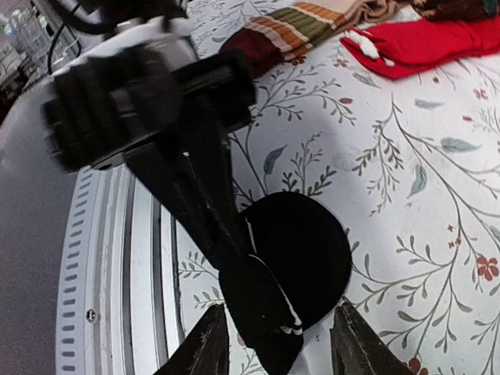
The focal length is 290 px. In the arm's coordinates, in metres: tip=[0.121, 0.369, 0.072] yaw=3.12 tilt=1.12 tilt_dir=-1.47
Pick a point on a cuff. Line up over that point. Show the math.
Cuff: pixel (288, 315)
Going straight down, the gripper lands at: (303, 330)
Error right in the image ≈ -0.006 m
Error up in the image ≈ 0.007 m
Image right, in the arm's axes = (cos(yaw), sin(yaw)) = (cos(3.12), sin(3.12)) = (-1.000, 0.022)
Image up, in the arm's axes = (-sin(yaw), cos(yaw)) = (-0.022, -1.000)
Move = error right × image right + error up × image up = -0.006 × (-1.000, 0.022) + 0.007 × (-0.022, -1.000) = (0.006, -0.007) m
Goal = tip + move = (0.121, 0.369) + (0.006, -0.007) = (0.127, 0.362) m
Length of the move = √(0.006² + (-0.007)²) = 0.009 m
Lined up already (within 0.02 m)? 0.009 < 0.02, so yes
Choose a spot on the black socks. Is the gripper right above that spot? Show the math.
Black socks: pixel (301, 250)
Going straight down, the gripper lands at: (303, 330)
Error right in the image ≈ 0.000 m
Error up in the image ≈ 0.045 m
Image right, in the arm's axes = (cos(yaw), sin(yaw)) = (cos(3.12), sin(3.12)) = (-1.000, 0.022)
Image up, in the arm's axes = (-sin(yaw), cos(yaw)) = (-0.022, -1.000)
Move = error right × image right + error up × image up = 0.000 × (-1.000, 0.022) + 0.045 × (-0.022, -1.000) = (-0.001, -0.045) m
Goal = tip + move = (0.121, 0.369) + (-0.001, -0.045) = (0.120, 0.324) m
Length of the move = √((-0.001)² + (-0.045)²) = 0.045 m
Lined up (within 0.02 m)? 0.045 ≥ 0.02, so no
